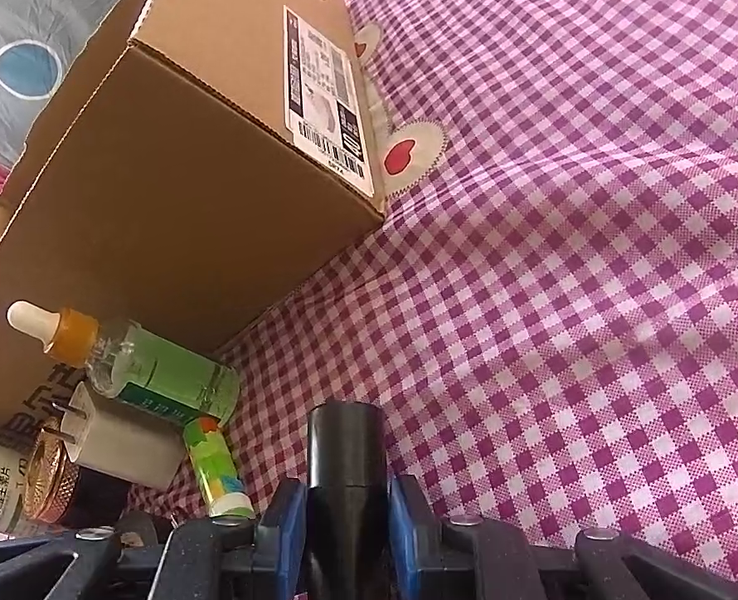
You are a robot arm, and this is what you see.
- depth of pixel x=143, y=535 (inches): 8.7
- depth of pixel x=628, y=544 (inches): 3.2
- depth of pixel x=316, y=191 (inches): 8.0
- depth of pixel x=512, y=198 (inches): 6.7
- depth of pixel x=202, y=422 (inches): 8.9
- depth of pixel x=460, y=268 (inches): 7.3
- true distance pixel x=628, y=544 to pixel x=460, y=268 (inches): 4.5
